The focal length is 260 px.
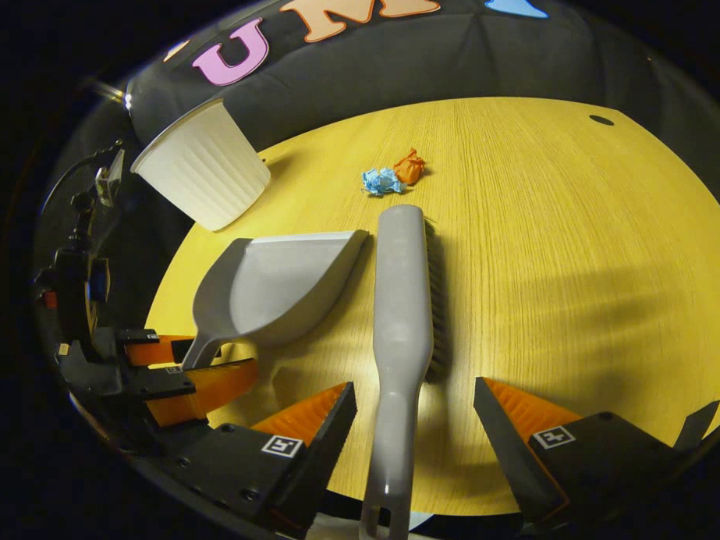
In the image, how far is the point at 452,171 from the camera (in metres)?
0.269

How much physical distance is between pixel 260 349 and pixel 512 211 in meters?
0.295

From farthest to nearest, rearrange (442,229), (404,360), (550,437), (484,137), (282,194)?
(282,194) → (484,137) → (442,229) → (404,360) → (550,437)

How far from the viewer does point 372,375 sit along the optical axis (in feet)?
0.570

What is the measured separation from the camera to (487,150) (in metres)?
0.273

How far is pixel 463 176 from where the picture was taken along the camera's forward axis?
0.256 metres

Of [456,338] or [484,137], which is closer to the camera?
[456,338]

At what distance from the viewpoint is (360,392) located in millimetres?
170

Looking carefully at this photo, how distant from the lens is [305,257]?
27.6 cm

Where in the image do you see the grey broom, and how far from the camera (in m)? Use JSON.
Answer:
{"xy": [402, 297], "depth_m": 0.149}

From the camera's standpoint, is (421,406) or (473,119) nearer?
(421,406)

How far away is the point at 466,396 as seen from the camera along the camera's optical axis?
0.137m

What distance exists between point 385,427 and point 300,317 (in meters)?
0.123

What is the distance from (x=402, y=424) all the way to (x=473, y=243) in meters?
0.170

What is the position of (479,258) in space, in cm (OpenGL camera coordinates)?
(9.7, 1.1, -18.9)

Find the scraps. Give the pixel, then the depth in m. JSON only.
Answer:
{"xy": [388, 177], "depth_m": 0.272}

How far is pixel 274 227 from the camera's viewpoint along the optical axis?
35.2 cm

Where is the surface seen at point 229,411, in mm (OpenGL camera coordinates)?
(-156, -171, -208)

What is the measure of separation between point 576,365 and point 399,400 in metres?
0.125

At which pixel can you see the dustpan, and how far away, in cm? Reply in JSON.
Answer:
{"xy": [268, 284], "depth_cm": 27.9}
